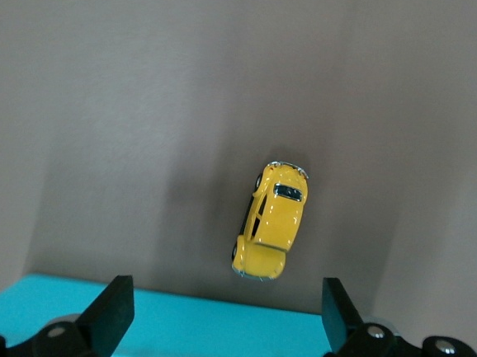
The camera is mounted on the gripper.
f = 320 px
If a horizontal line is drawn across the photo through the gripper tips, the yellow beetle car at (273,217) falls above it.
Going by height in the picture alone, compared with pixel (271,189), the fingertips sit lower.
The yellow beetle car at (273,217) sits 10.5 centimetres from the gripper's fingertips.
